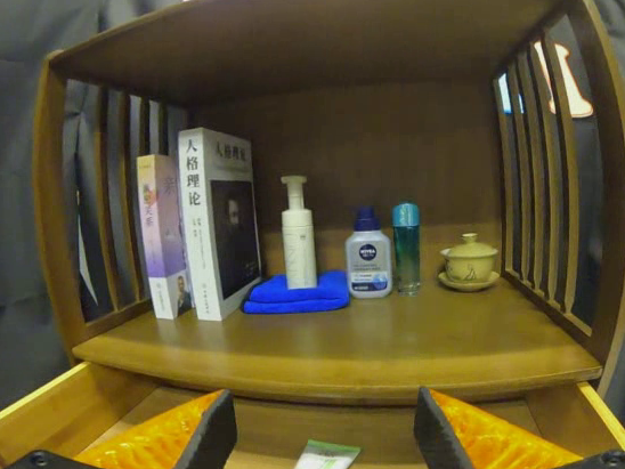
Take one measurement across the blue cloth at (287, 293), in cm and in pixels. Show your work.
Real span ≈ 13.0 cm
Edge pixels: (249, 297), (348, 289)
Apparent span = √((348 - 249)² + (297 - 289)²) = 99 px
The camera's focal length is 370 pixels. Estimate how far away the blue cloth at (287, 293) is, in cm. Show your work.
Distance = focal length × real span / apparent span = 370 × 13.0 / 99 = 48.6 cm
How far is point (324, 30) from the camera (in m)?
0.351
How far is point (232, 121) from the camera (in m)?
0.617
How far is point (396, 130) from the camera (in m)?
0.584
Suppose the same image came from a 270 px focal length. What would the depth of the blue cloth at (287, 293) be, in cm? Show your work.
Distance = focal length × real span / apparent span = 270 × 13.0 / 99 = 35.5 cm
